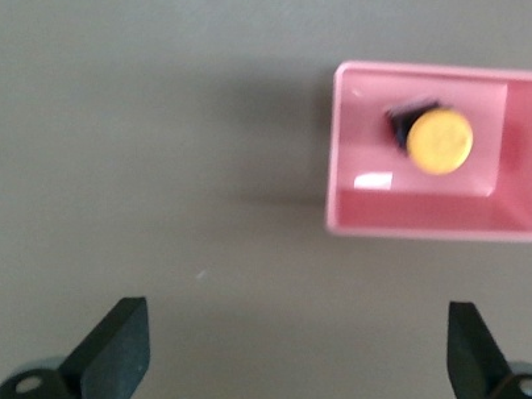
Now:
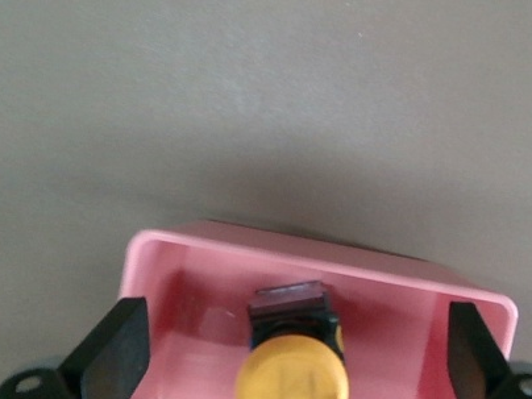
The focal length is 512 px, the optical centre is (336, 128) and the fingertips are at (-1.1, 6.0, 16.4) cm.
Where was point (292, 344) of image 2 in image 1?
[436, 113]
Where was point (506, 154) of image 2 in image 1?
out of view
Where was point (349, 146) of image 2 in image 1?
[438, 5]
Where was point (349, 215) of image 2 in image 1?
[443, 52]
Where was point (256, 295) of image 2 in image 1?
[392, 111]
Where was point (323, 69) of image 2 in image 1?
out of view
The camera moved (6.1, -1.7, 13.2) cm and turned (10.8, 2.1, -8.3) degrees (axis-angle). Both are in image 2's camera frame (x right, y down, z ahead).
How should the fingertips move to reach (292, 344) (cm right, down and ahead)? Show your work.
Match in image 1: (436, 113)
Lens distortion: small
Corrected for the turn = (436, 113) rotated by (-10.8, -2.1, 8.3) degrees = (412, 223)
Disparity in y = 223 - 344 = -121 px
Pixels from centre = 223 - 128 = 95 px
Depth = (focal length × move down - pixels from centre × move ahead) / disparity = (512 × (-1.7) - 95 × 13.2) / (-121) = (-870.4 - 1254) / (-121) = -2124.4 / (-121) = 17.6 cm
Right of the camera = (x - centre x) × depth / focal length = (292 - 336) × 17.6 / 512 = -1.5 cm
Down from the camera = (y - centre y) × depth / focal length = (344 - 128) × 17.6 / 512 = 7.4 cm
Offset = (right, down, depth) - fingertips = (-1.5, 7.4, 17.6) - (-1.1, 6.0, 16.4) = (-0.4, 1.4, 1.2) cm
If I closed now, would that point be between the fingertips? maybe
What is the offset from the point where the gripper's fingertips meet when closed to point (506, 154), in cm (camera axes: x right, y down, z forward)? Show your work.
Match in image 1: out of view, so can't triangulate
Depth by eye ≈ 26.2 cm
Right of the camera = (x - centre x) × depth / focal length = (506 - 336) × 26.2 / 512 = 8.7 cm
Down from the camera = (y - centre y) × depth / focal length = (154 - 128) × 26.2 / 512 = 1.3 cm
Offset = (right, down, depth) - fingertips = (8.7, 1.3, 26.2) - (-1.1, 6.0, 16.4) = (9.8, -4.7, 9.8) cm
If I closed now, would that point be between the fingertips? no
